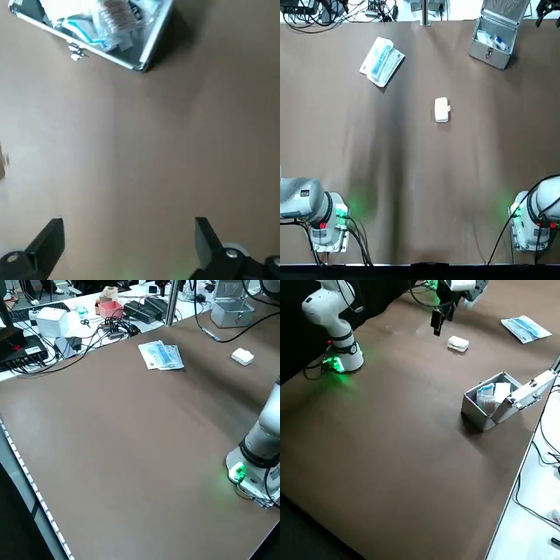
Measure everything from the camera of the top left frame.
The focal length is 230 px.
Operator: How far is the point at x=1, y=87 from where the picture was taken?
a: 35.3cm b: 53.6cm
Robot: b
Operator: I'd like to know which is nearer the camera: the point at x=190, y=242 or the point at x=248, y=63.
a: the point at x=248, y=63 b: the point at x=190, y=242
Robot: a
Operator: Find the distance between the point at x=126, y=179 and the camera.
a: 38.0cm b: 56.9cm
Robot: b
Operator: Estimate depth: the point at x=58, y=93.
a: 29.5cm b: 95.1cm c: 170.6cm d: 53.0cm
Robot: d
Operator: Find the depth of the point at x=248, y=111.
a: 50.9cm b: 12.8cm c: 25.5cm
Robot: a
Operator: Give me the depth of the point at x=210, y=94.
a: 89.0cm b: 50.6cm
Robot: b
